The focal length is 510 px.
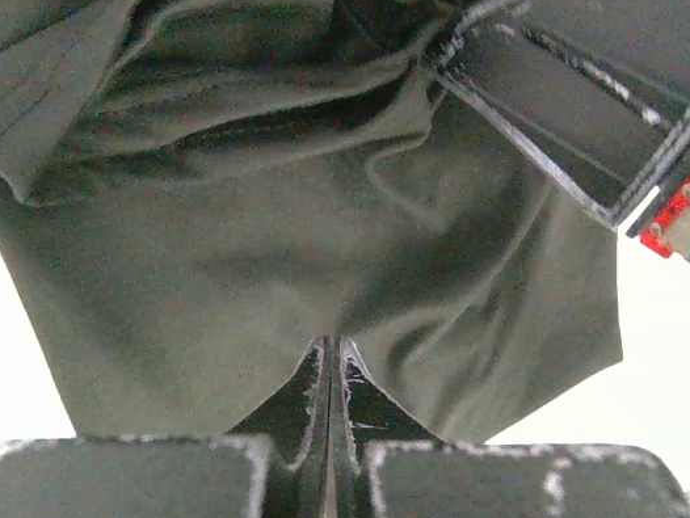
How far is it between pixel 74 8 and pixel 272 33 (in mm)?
51

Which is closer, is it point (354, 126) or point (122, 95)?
point (122, 95)

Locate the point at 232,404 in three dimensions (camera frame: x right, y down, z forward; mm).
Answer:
(-41, 52, 177)

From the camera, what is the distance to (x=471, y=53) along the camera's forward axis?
14.0 centimetres

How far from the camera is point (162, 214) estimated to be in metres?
0.152

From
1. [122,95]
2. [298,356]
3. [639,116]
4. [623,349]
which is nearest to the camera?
[639,116]

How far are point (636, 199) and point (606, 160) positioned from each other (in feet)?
0.038

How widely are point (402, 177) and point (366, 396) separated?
0.352 feet

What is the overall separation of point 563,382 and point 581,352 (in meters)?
0.019

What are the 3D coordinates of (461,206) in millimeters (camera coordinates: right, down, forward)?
(46, -21, 200)

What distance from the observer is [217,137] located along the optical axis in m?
0.149

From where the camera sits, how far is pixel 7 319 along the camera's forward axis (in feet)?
0.466

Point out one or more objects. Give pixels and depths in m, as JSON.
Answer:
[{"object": "cloth", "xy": [242, 269], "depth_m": 0.166}]

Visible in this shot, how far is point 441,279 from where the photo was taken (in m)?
0.201

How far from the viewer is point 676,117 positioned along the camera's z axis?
10.4 cm

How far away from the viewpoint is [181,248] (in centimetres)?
15.7

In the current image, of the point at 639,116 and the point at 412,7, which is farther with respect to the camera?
the point at 412,7

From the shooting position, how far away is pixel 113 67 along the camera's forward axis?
0.125 metres
